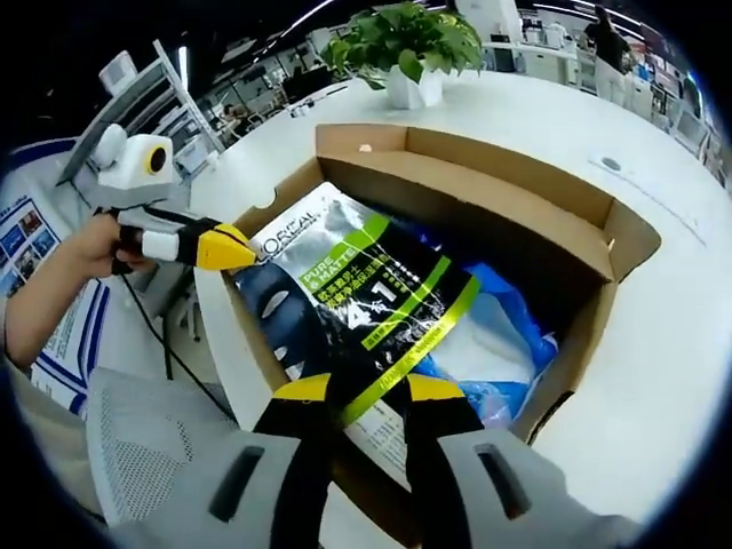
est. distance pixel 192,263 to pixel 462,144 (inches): 12
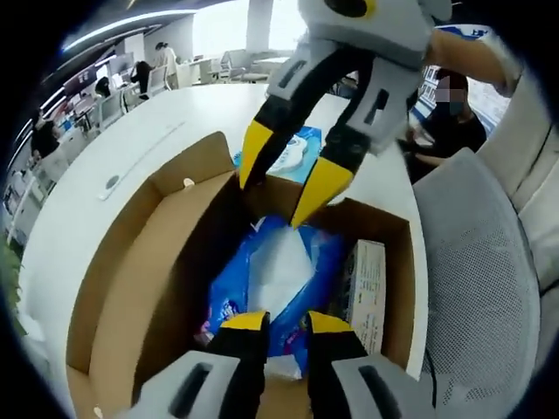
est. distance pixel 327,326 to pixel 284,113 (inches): 5
